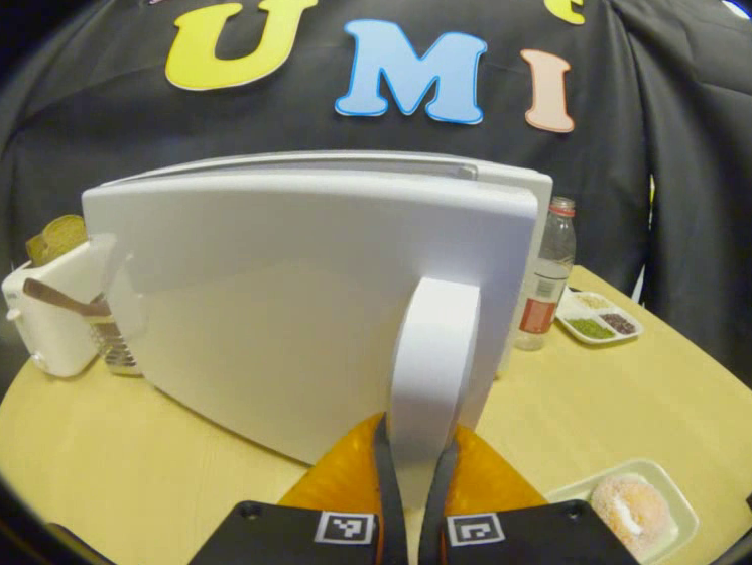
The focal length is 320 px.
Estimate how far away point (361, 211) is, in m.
0.109
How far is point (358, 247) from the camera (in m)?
0.115
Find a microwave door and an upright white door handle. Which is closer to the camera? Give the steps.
Microwave door: pixel (291, 293), depth ~ 13.1 cm
Upright white door handle: pixel (432, 363), depth ~ 9.5 cm
Comparison: 9.5 < 13.1
Answer: upright white door handle
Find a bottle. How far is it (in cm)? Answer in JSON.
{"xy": [548, 272], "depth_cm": 37.7}
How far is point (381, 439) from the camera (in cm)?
11.3
